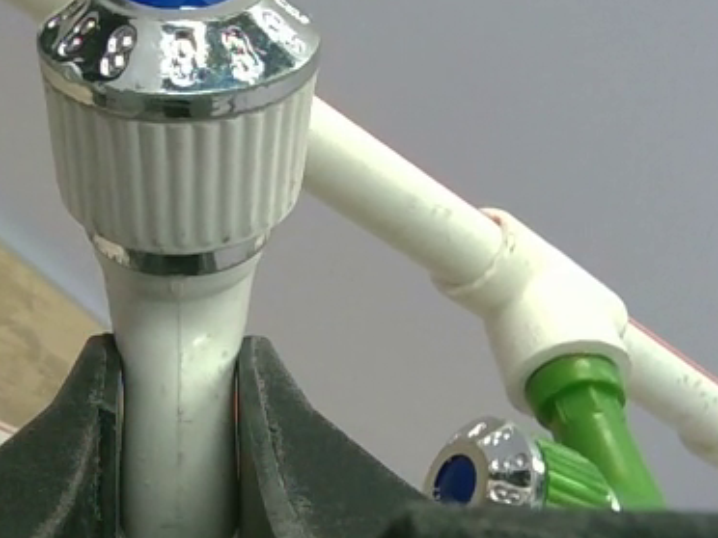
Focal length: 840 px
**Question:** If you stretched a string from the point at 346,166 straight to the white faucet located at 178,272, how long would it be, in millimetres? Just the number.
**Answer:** 134

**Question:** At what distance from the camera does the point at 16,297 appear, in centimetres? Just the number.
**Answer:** 68.5

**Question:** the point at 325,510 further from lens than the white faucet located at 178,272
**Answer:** no

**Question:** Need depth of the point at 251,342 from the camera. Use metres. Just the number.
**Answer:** 0.135

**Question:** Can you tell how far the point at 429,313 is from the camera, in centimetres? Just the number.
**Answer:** 74.9

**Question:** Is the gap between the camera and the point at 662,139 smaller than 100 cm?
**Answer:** yes

